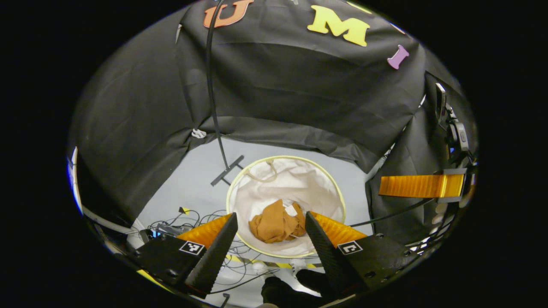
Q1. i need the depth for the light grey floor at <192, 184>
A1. Approx. 88.4 cm.

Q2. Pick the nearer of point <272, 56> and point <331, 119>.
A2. Point <272, 56>.

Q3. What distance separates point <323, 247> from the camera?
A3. Approx. 8.6 cm.

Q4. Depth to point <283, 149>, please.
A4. Approx. 111.7 cm.

